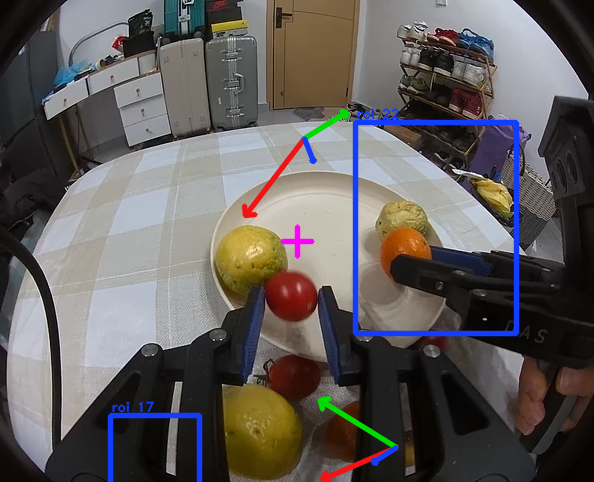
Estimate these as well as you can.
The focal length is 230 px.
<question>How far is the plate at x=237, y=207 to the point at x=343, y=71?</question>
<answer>249 centimetres</answer>
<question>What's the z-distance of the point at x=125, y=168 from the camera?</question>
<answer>31 centimetres</answer>
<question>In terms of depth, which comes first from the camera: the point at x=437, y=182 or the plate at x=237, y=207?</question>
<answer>the plate at x=237, y=207</answer>
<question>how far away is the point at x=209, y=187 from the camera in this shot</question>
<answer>27 centimetres</answer>
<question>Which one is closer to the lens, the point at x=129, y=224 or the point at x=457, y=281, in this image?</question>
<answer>the point at x=457, y=281</answer>
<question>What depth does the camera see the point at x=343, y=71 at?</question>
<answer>193 centimetres</answer>
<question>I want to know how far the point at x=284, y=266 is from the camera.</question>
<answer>14 centimetres</answer>
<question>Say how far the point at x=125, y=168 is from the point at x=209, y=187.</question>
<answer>20 centimetres</answer>
